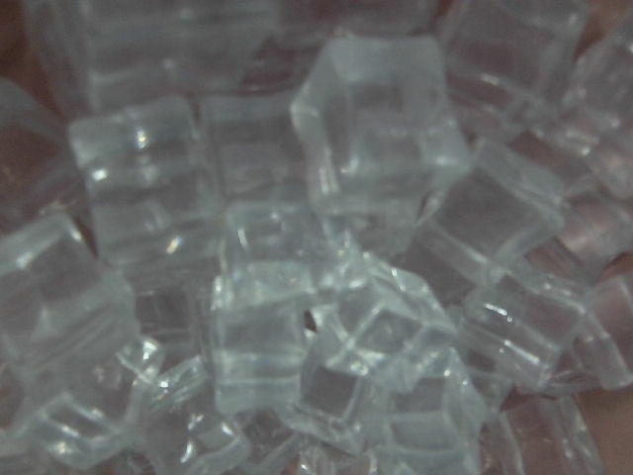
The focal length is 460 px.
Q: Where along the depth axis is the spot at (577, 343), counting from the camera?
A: Depth: 0.118 meters.
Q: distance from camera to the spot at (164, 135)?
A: Roughly 0.078 meters from the viewpoint.
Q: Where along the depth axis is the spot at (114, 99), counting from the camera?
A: Depth: 0.075 meters.
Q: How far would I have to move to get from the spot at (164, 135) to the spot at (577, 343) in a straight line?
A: About 0.110 meters.
